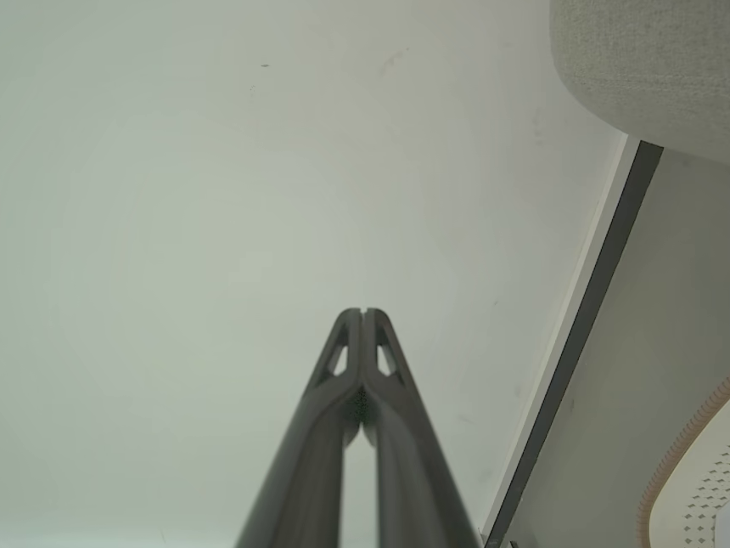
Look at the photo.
How far into the scene is the surface at (557, 235), counting from the camera? Use a full sentence. -> Measured from the camera, the surface at (557, 235) is 0.674 m away.
Give me the depth of the surface at (715, 336). Use a full sentence. -> The camera sees the surface at (715, 336) at a depth of 0.518 m.
How far away does the surface at (151, 211) sit from the point where this was shot? Use a full sentence. -> Seen from the camera, the surface at (151, 211) lies at a depth of 0.630 m.
Depth estimate for the surface at (421, 45), please. Use a full sentence. -> Measured from the camera, the surface at (421, 45) is 0.553 m away.
Is the gap between the camera and the surface at (388, 98) smaller than 1 m? Yes or no? -> yes
the camera and the surface at (215, 2) less than 1 m apart? Yes or no? -> yes
